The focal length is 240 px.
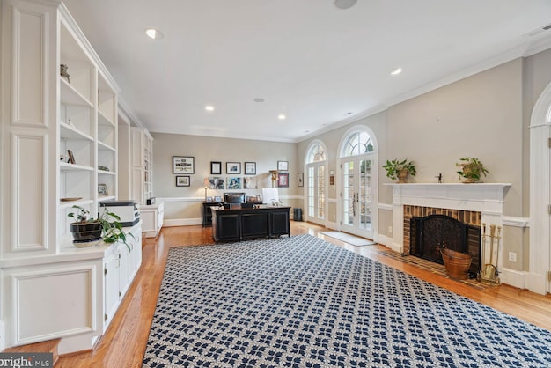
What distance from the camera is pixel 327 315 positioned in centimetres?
236

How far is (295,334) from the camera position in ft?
6.80

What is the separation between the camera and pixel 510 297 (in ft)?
9.15

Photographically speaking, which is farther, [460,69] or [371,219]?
[371,219]

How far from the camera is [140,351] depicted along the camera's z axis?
188cm

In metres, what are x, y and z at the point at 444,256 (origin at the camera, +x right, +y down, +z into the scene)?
(2.37, 1.02, 3.43)

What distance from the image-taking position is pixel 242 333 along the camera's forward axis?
2.09 metres

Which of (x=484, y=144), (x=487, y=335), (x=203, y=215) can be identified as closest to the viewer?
(x=487, y=335)

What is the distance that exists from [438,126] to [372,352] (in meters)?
3.55

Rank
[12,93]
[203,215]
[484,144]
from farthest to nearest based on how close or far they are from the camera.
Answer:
[203,215], [484,144], [12,93]

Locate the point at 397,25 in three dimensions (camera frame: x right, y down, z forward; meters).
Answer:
(1.21, -1.58, 2.43)

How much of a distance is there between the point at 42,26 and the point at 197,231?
5370mm

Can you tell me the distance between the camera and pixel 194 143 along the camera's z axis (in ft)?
24.5

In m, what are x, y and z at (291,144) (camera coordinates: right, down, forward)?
(0.58, -1.41, 8.75)

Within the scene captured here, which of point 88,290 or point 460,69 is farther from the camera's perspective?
point 460,69

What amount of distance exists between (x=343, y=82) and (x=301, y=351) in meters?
3.60

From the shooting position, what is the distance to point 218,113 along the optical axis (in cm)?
545

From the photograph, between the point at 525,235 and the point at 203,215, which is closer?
the point at 525,235

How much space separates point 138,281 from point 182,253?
121cm

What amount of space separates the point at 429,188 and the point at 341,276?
81.7 inches

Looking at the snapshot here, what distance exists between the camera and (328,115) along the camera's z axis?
18.7ft

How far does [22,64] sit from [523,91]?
16.4ft

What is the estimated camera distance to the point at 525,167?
2951mm
